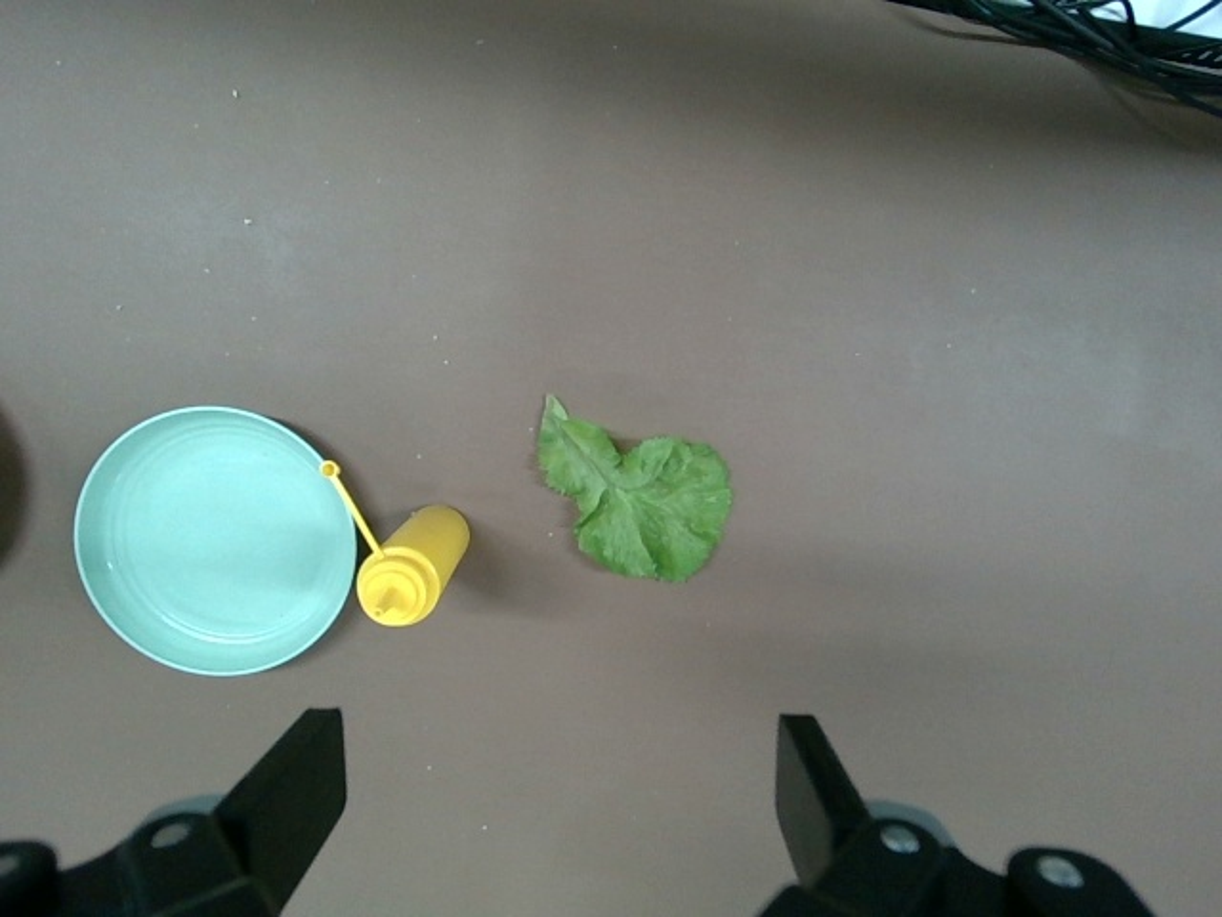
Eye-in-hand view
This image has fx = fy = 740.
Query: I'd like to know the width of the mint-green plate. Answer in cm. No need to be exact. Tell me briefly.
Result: Somewhere near 19cm.
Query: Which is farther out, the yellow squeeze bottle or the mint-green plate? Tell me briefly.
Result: That would be the mint-green plate.
